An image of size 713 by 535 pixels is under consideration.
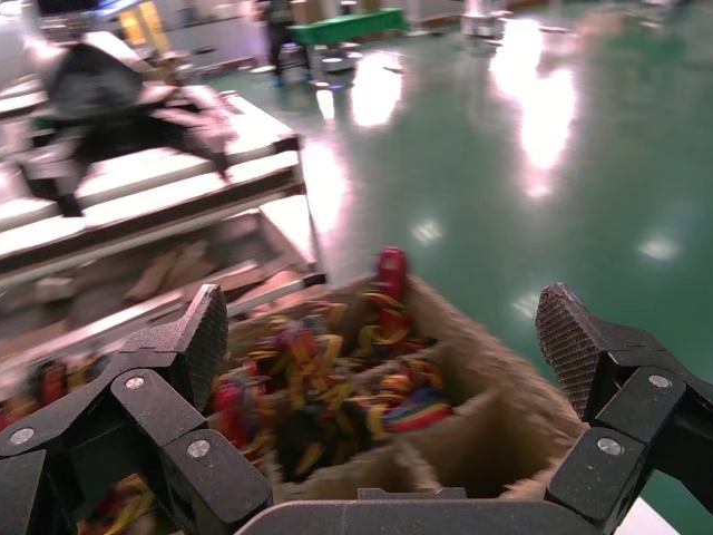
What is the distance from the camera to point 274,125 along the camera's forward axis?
45.29 inches

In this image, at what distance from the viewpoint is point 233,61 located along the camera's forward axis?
497.2cm

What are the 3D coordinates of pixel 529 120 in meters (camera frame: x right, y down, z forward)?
(1.124, -0.952, 3.180)

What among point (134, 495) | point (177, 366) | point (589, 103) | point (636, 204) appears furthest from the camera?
point (589, 103)

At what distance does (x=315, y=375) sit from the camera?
37.7cm

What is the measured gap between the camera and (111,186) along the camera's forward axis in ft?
3.403

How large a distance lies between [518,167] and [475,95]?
1.347 m

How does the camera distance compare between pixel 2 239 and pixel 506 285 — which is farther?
pixel 506 285

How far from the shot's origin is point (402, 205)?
8.051 feet

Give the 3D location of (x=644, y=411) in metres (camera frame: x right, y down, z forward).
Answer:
(0.053, 0.027, 0.089)

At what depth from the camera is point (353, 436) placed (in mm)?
390

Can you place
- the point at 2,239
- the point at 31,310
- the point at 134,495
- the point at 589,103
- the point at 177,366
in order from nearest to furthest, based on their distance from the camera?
the point at 177,366
the point at 134,495
the point at 2,239
the point at 31,310
the point at 589,103

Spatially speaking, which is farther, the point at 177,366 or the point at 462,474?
the point at 462,474

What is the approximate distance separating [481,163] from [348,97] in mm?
1792

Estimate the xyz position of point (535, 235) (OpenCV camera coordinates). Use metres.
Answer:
(0.765, -0.136, 2.095)

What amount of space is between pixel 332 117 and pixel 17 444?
381.8 cm

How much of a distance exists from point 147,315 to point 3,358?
364 mm

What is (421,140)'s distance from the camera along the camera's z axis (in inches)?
122.47

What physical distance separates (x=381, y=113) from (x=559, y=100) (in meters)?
1.262

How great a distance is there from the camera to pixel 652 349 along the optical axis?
0.370ft

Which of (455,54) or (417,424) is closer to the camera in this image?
(417,424)

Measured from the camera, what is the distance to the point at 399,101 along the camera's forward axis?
3.833 meters

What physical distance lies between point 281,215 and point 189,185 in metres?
0.659
